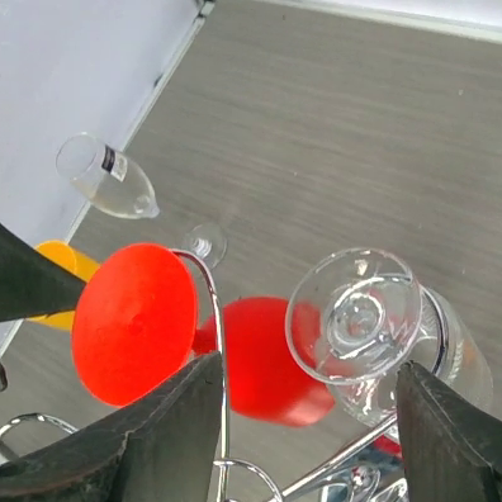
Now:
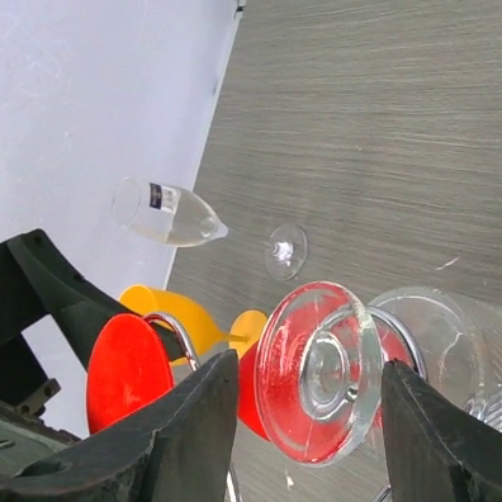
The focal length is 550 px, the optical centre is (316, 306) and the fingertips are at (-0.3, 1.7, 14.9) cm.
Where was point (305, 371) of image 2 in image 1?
[335, 314]
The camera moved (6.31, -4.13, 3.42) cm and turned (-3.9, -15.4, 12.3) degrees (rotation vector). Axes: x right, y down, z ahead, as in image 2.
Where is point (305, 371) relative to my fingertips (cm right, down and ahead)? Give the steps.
In image 1: (335, 314)
Lens distortion: small
Corrected for the turn = (335, 314) rotated by (3.9, 15.4, -12.3) degrees = (484, 255)
Shift in x = 484 - 305 = 179 px
Pixels from centre = 484 - 316 = 168 px
Depth = (focal length * move right - pixels from centre * move ahead) / shift = (550 * 6.31 - 168 * 3.42) / 179 = (3470.5 - 574.56) / 179 = 2895.94 / 179 = 16.2 cm
Right of the camera = (x - centre x) * depth / focal length = (305 - 316) * 16.2 / 550 = -0.3 cm
Down from the camera = (y - centre y) * depth / focal length = (371 - 306) * 16.2 / 550 = 1.9 cm
Offset = (right, down, depth) - fingertips = (-0.3, 1.9, 16.2) - (-0.3, 1.7, 14.9) = (0.0, 0.2, 1.3) cm
Is that point where the fingertips would close? maybe
